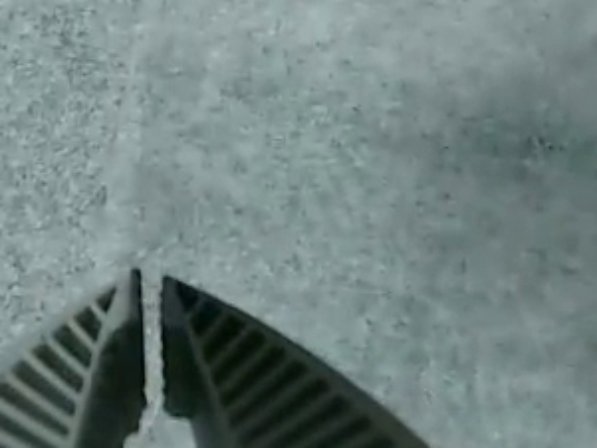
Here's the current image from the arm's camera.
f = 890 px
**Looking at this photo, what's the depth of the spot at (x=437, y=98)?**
23.2 centimetres.

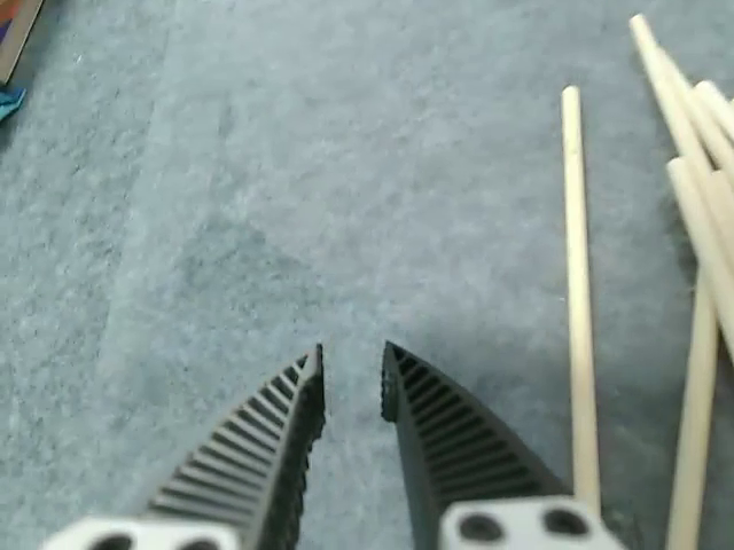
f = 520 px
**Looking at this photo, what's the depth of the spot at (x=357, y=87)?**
22.0 centimetres.

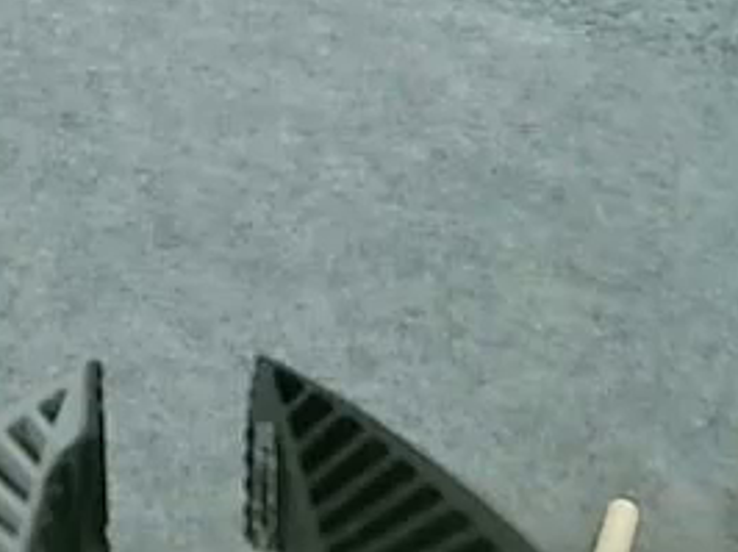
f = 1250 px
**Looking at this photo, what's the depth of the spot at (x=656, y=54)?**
33.6 centimetres.

